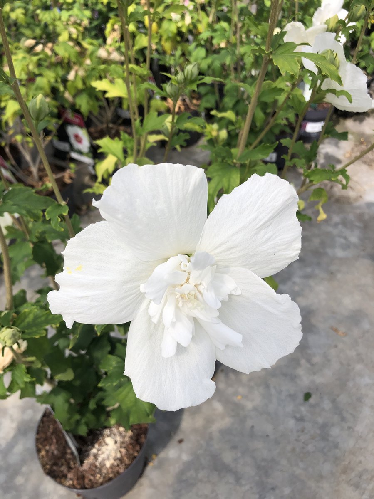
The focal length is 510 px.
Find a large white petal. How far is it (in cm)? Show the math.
Position in the image: (157, 208)
Edges: (94, 203), (206, 211)
Span in pixels = √((206 - 94)² + (211 - 203)²) = 112 px
Physical span ≈ 4.6 cm
Distance = focal length · physical span / span in pixels = 510 · 4.6 / 112 = 20.9 cm
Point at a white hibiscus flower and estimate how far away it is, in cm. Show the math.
Position in the image: (186, 277)
Edges: (64, 267), (297, 307)
Span in pixels = √((297 - 64)² + (307 - 267)²) = 236 px
Physical span ≈ 10.2 cm
Distance = focal length · physical span / span in pixels = 510 · 10.2 / 236 = 22.0 cm
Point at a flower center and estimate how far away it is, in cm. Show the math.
Position in the image: (190, 300)
Edges: (174, 256), (221, 349)
Span in pixels = √((221 - 174)² + (349 - 256)²) = 104 px
Physical span ≈ 4.5 cm
Distance = focal length · physical span / span in pixels = 510 · 4.5 / 104 = 22.1 cm
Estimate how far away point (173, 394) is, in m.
0.228
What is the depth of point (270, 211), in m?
0.215
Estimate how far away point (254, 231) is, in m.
0.219
